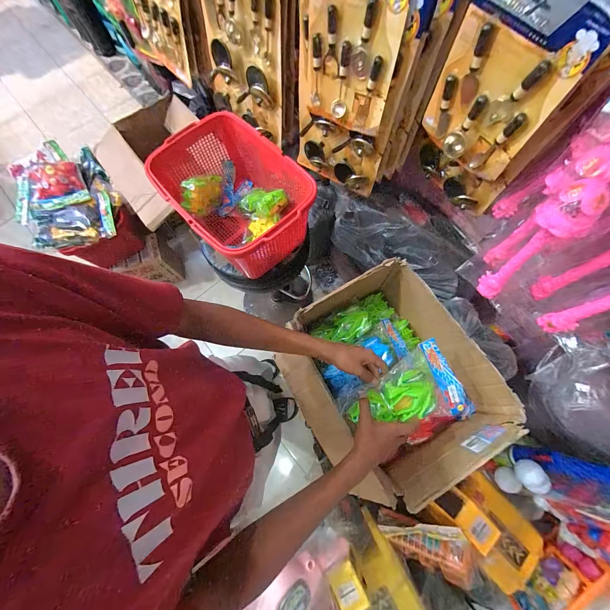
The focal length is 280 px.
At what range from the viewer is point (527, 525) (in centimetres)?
84.5

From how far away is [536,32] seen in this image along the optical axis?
1.313ft

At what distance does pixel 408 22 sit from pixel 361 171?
332 millimetres

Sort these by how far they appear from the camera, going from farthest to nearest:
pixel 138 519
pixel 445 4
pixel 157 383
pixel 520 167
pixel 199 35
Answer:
pixel 199 35, pixel 520 167, pixel 445 4, pixel 157 383, pixel 138 519

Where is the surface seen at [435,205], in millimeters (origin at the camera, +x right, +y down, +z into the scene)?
(476, -361, 1006)

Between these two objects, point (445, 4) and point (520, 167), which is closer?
point (445, 4)

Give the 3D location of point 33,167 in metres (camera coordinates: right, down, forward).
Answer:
(-1.027, -0.520, 1.045)

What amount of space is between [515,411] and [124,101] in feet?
9.155

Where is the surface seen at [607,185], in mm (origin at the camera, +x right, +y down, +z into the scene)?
(430, -170, 393)

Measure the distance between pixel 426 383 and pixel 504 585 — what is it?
2.739 feet

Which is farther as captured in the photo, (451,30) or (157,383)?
(451,30)

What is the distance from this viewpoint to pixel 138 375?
0.794 ft

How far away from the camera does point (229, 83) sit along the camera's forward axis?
0.822 metres

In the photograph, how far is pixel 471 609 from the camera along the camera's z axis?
3.052 ft

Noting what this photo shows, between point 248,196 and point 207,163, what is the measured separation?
0.495 ft

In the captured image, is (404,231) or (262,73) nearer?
(262,73)

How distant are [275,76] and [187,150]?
0.319m

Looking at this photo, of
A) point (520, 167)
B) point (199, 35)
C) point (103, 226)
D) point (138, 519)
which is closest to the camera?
point (138, 519)

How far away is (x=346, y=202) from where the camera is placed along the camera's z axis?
1.047m

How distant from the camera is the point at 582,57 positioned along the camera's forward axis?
37.7 cm

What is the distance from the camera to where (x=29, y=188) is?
1045 millimetres

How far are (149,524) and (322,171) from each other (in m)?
0.937

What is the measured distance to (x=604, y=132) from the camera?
422 mm
